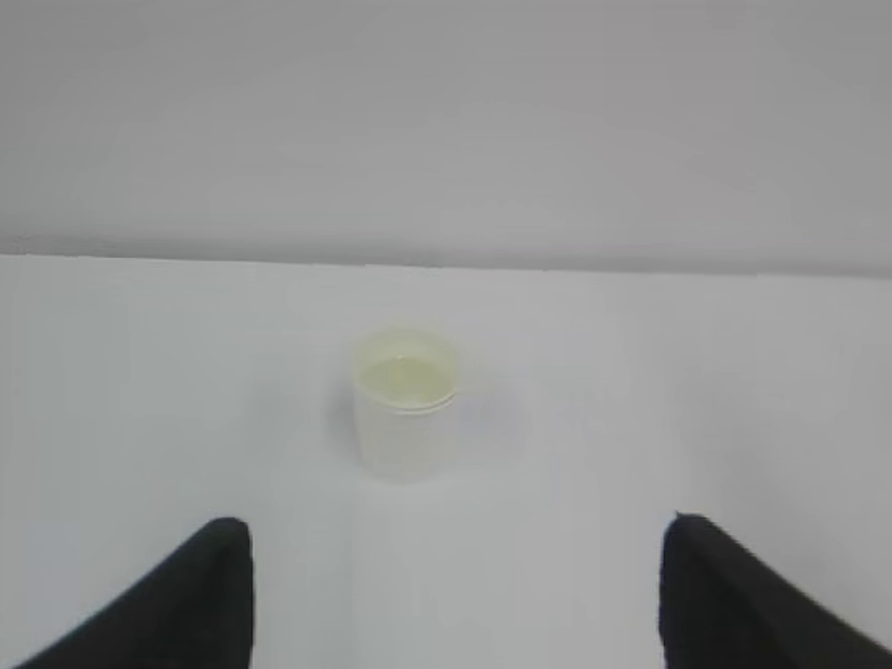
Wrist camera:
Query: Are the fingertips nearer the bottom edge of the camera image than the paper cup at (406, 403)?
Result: Yes.
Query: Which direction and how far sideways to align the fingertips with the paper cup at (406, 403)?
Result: Left: 0.026 metres.
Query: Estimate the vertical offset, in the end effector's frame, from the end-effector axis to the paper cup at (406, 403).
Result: Down: 0.115 metres.
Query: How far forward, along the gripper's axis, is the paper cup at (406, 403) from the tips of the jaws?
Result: 0.324 metres.
